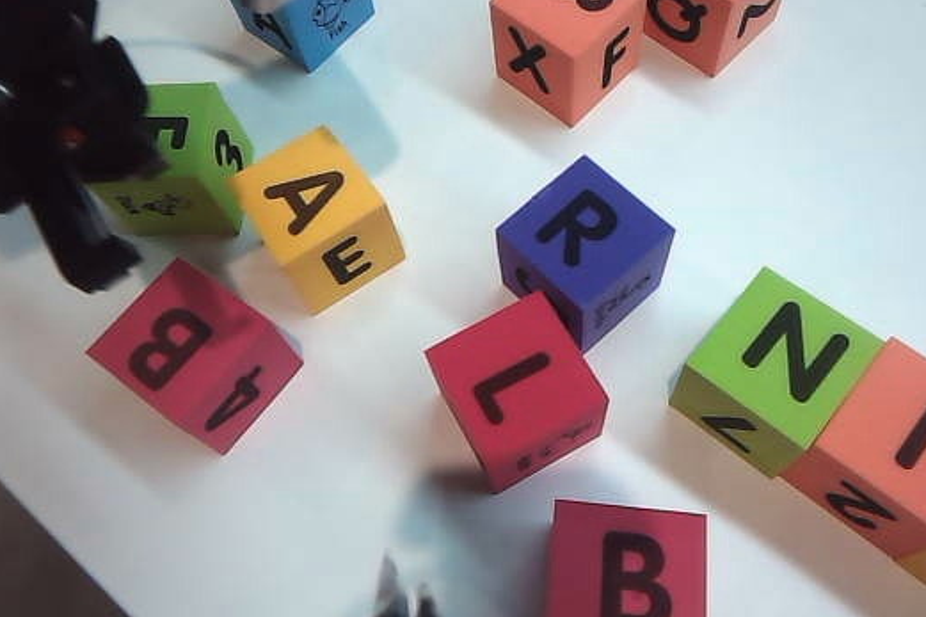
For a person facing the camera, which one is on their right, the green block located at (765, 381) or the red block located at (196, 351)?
the red block
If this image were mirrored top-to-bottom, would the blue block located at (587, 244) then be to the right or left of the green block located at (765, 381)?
left
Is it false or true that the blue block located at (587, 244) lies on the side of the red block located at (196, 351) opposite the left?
true
